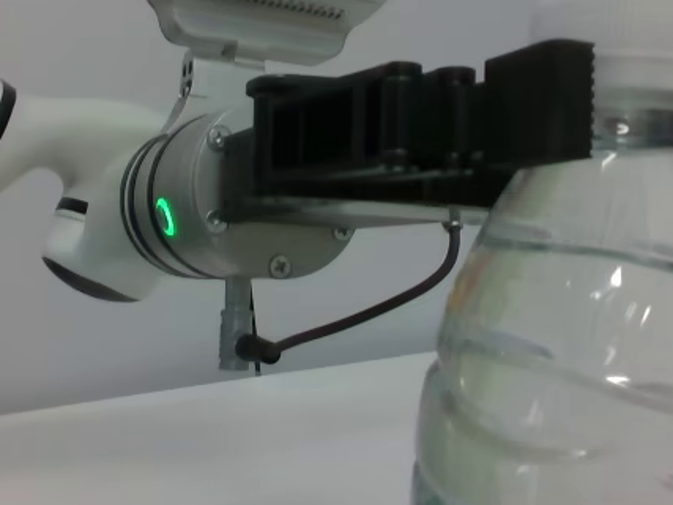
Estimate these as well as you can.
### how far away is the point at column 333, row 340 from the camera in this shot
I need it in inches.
about 31 inches

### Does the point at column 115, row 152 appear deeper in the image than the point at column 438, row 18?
no

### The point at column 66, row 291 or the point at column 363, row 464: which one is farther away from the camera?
the point at column 66, row 291

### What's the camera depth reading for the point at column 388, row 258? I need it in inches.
about 31 inches

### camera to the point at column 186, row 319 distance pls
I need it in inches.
about 30 inches

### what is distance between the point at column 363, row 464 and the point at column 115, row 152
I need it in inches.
about 12 inches

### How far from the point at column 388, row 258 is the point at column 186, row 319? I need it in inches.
about 7 inches

